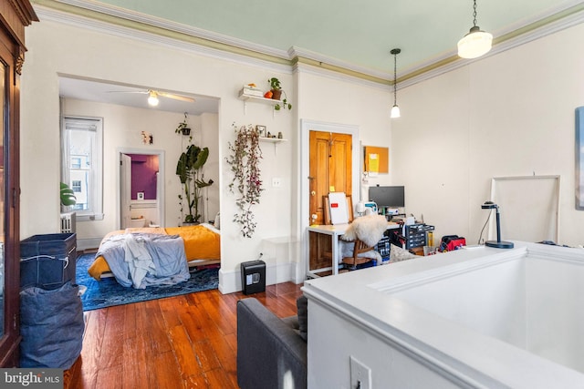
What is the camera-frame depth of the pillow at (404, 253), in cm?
240.8
